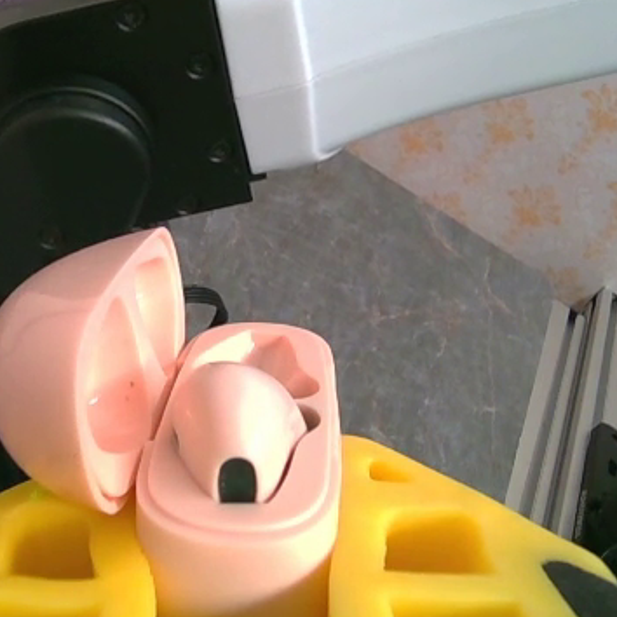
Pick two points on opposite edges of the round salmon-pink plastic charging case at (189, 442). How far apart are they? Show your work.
Real size ≈ 3.4 cm
Edges: (103, 512), (318, 339)
Apparent size = √((318 − 103)² + (512 − 339)²) = 276 px
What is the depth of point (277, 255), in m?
0.558
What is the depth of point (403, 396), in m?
0.490
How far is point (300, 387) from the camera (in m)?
0.086
